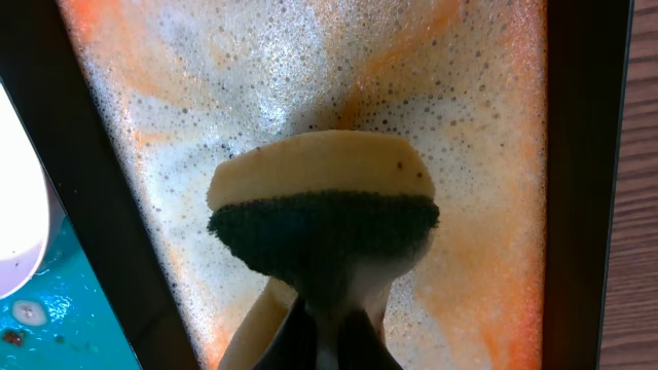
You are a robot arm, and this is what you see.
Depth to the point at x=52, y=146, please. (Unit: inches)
4.6 inches.
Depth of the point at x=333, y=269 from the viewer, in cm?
7.7 centimeters.
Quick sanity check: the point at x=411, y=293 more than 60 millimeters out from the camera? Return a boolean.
True
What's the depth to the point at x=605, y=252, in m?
0.112 meters.
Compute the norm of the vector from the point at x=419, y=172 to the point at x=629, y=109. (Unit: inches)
3.6 inches.
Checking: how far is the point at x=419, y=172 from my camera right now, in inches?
5.5 inches.
